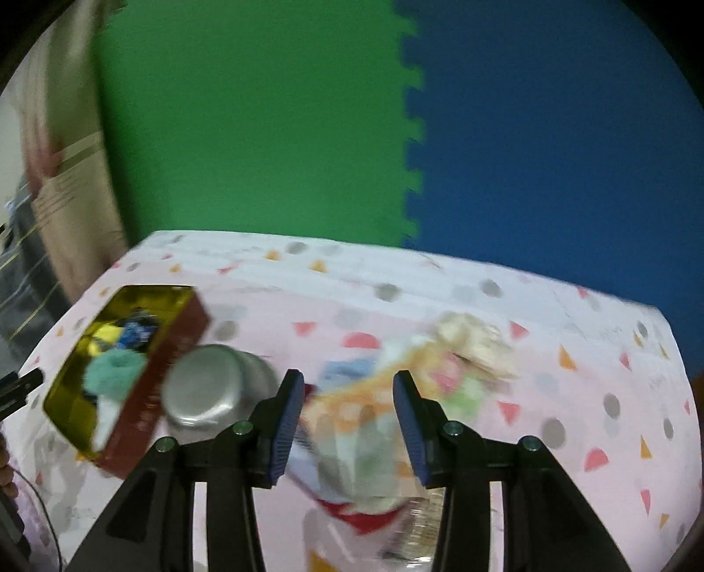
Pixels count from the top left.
**Estimate the true distance between the point at (376, 235) and the point at (423, 180). Give it in centimeters.**
The vector from the point at (376, 235) to the point at (423, 180) has a length of 11.6 centimeters.

**Depth to the point at (545, 253), please. Give it in centimeters.**
The distance from the camera to the point at (545, 253) is 31.4 centimeters.

**Checking: how far is the point at (300, 362) from my camera right now, in centimeters?**
The point at (300, 362) has a depth from the camera of 26.2 centimeters.

**camera to the point at (246, 109) distance pls
Give it in centimeters.**
The estimated depth of the point at (246, 109) from the camera is 32.6 centimeters.

**Is the point at (376, 235) farther from the camera than the point at (423, 180)?**
Yes

**Can you measure the point at (383, 185) to the point at (246, 109), in centimeters?**
The real-world distance between the point at (383, 185) and the point at (246, 109) is approximately 25.7 centimeters.

